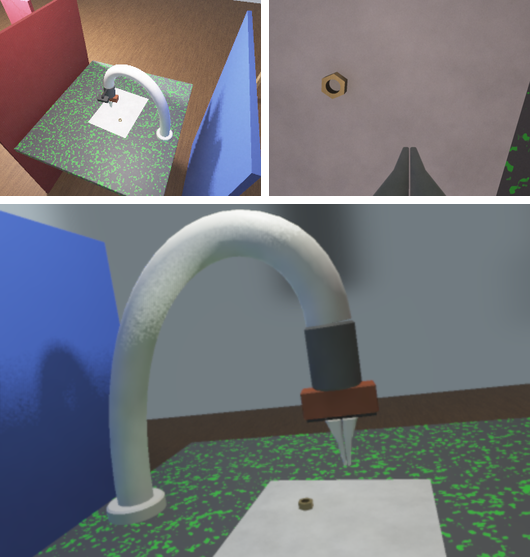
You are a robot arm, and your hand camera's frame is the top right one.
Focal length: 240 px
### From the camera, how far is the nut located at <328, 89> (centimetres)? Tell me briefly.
The z-distance from the camera to the nut located at <328, 89> is 21.5 cm.

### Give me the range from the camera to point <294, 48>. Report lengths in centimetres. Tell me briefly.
Point <294, 48> lies at roughly 21.2 cm from the camera.

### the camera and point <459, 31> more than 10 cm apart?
Yes

